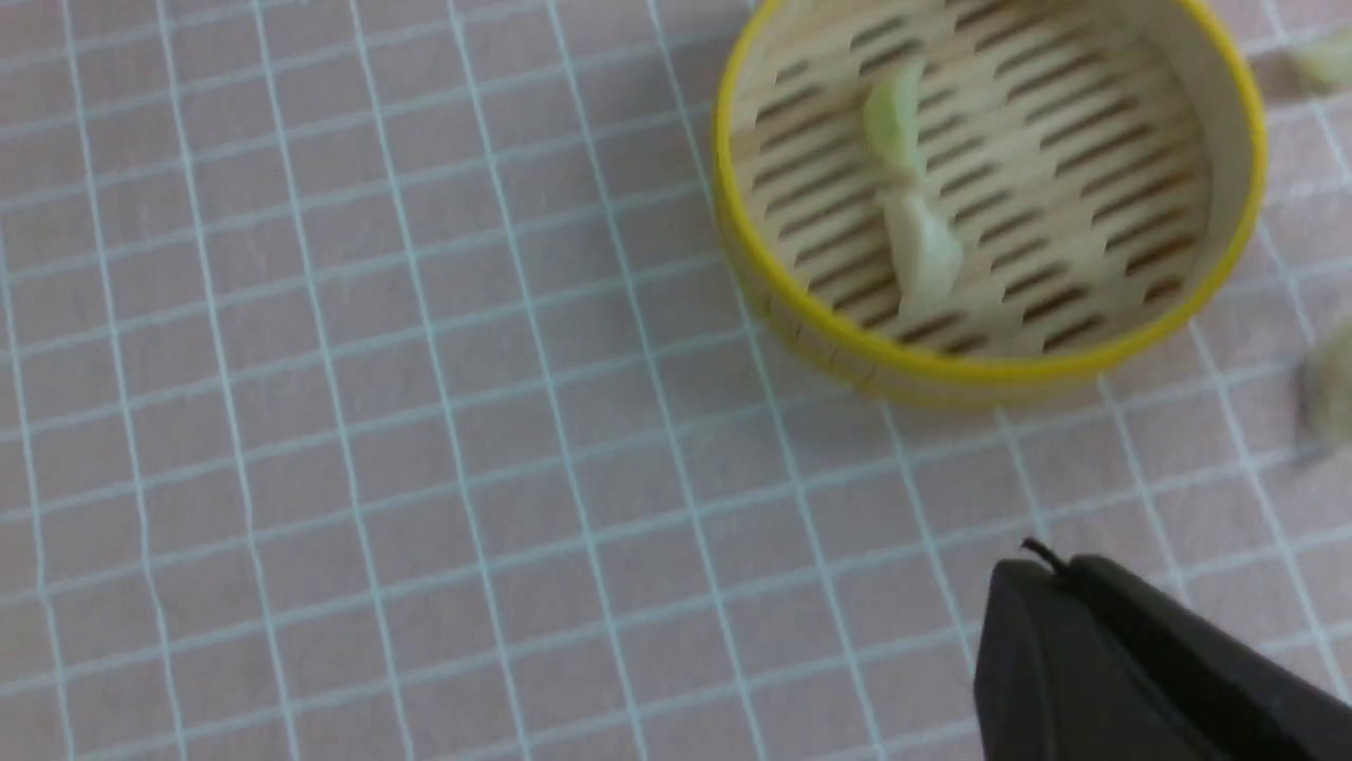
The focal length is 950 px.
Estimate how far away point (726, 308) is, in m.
0.439
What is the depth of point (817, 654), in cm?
40.8
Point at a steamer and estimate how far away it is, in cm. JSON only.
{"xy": [992, 364], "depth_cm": 36.4}
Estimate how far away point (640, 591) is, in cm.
41.6
